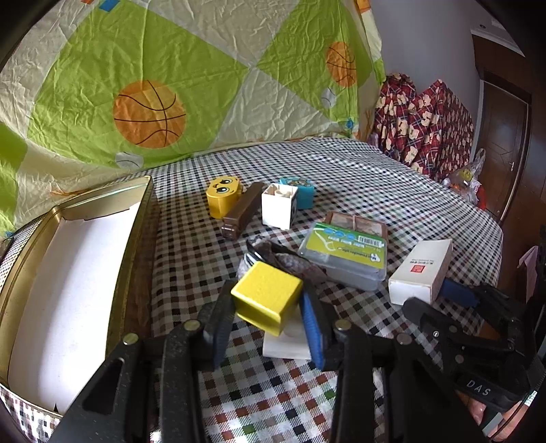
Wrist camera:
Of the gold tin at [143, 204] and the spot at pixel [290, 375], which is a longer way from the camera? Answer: gold tin at [143, 204]
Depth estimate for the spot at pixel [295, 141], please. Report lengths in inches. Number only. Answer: 20.7
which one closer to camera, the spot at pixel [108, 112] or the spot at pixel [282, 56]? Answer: spot at pixel [108, 112]
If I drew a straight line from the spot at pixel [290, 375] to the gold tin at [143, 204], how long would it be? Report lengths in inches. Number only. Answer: 8.0
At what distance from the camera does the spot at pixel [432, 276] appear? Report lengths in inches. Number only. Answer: 4.7
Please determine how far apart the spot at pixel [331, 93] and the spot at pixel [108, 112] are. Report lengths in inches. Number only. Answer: 22.7
